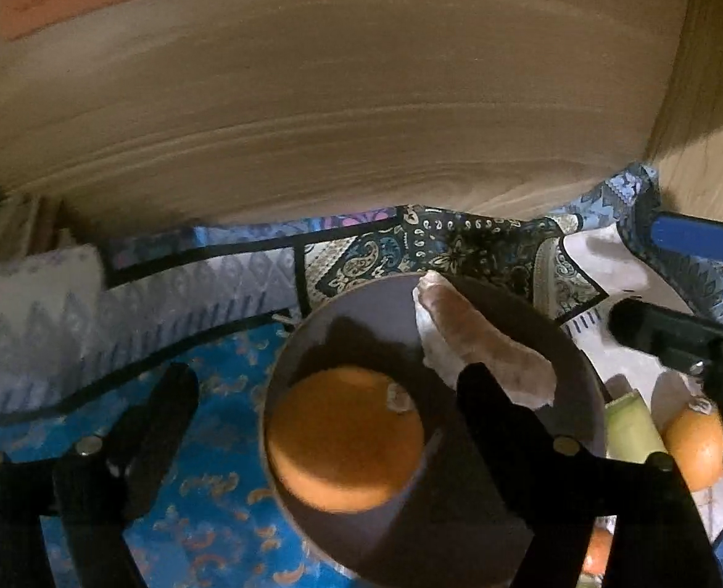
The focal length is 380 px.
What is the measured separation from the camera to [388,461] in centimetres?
13.8

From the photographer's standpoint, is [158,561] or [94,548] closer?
[94,548]

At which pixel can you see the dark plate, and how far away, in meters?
(451, 548), 0.152 meters

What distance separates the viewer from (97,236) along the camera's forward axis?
182mm

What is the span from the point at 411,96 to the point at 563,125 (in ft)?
0.486

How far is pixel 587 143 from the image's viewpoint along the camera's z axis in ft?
0.914

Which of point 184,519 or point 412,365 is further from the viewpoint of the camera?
point 412,365

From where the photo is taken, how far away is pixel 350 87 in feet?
0.589

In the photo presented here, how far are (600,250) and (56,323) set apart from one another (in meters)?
0.412

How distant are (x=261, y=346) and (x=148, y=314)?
0.246 ft

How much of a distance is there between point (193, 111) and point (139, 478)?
163 mm

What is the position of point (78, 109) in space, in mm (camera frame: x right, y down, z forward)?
(-134, -87, 128)

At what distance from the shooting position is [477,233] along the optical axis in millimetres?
264

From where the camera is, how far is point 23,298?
96 millimetres

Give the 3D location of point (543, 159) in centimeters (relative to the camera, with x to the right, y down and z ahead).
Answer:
(15.3, -10.7, 27.5)

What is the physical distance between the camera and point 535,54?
195 mm

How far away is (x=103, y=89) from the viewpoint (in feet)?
0.419

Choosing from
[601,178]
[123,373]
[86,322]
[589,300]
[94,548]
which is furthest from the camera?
[601,178]
